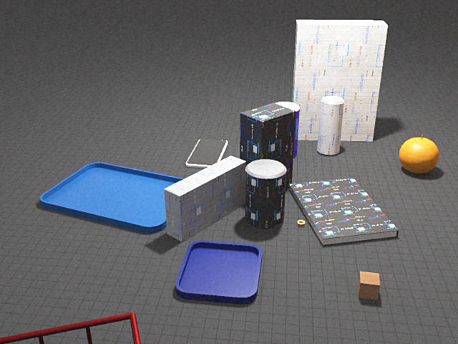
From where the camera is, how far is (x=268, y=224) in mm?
948

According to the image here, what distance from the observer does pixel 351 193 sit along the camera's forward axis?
1041mm

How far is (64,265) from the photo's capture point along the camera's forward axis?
2.824 feet

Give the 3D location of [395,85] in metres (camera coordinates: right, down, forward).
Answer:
(0.552, -0.286, 1.723)

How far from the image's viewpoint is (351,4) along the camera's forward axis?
3.17 metres

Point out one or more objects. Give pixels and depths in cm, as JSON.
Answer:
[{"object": "box", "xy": [205, 198], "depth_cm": 93.2}, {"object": "can", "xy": [265, 193], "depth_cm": 91.9}]

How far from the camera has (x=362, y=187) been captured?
3.597 feet

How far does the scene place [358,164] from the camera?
119.5 centimetres

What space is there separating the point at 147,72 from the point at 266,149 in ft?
3.28

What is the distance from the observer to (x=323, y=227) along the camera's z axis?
0.93m

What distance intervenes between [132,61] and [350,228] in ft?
4.39

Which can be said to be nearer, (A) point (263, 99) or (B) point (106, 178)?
(B) point (106, 178)

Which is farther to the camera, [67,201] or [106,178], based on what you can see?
[106,178]

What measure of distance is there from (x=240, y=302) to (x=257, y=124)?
35.7 centimetres

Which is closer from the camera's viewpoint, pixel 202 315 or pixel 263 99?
pixel 202 315

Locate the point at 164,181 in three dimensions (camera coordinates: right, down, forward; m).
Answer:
(-0.139, 0.021, 1.117)

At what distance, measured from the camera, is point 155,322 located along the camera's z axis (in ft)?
2.43

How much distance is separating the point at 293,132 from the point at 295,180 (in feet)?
0.42
